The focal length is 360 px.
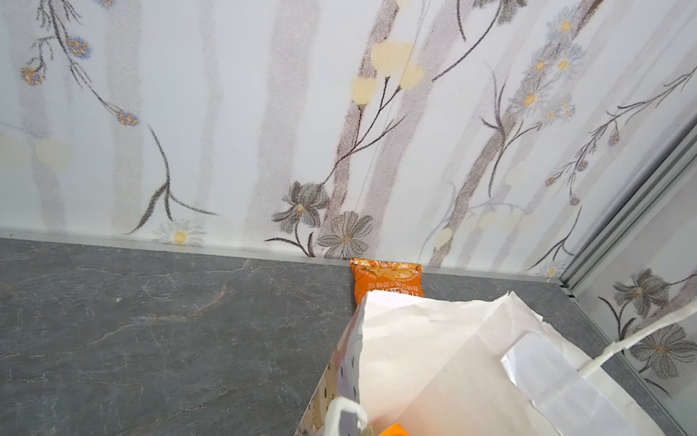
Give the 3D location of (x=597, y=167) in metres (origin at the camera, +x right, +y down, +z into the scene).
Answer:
(0.484, -0.087, 0.749)

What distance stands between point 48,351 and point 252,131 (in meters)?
0.351

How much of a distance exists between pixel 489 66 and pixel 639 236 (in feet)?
1.727

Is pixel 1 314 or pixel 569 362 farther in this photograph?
pixel 1 314

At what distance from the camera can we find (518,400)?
24.1 centimetres

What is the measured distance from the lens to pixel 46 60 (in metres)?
0.407

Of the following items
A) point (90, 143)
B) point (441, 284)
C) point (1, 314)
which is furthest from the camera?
point (441, 284)

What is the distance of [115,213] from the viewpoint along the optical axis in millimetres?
525

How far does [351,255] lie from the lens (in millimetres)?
700

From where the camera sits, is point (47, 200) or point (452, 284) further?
point (452, 284)

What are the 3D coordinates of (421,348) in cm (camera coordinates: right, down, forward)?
(5.2, 8.9, 25.8)

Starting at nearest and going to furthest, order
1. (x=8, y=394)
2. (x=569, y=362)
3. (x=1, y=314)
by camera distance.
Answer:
(x=569, y=362)
(x=8, y=394)
(x=1, y=314)

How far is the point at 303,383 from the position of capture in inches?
17.38

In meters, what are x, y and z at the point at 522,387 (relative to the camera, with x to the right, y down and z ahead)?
(0.115, 0.106, 0.238)

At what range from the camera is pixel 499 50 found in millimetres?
563

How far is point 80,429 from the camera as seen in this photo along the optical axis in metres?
0.322

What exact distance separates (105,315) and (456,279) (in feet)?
1.984

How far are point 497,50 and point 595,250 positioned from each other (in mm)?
541

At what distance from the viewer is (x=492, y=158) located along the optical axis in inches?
26.39

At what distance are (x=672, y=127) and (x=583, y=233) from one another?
23.8 cm

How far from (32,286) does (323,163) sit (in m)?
0.417

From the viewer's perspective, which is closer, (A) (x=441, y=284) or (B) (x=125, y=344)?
(B) (x=125, y=344)

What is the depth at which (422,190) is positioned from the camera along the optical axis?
26.19 inches
